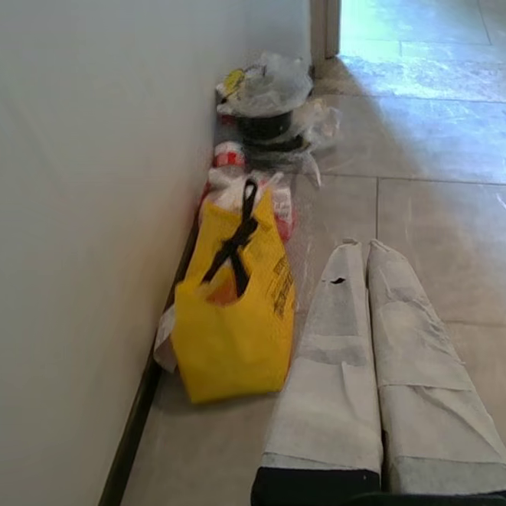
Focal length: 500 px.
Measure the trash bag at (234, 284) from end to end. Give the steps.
Real size: about 29.7 cm
Edge pixels: (227, 397), (240, 212)
Size in the image = sqrt((240 - 227)^2 + (397 - 212)^2) = 185 px
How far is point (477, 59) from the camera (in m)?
1.649
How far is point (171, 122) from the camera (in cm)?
88.5
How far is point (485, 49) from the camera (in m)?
1.700
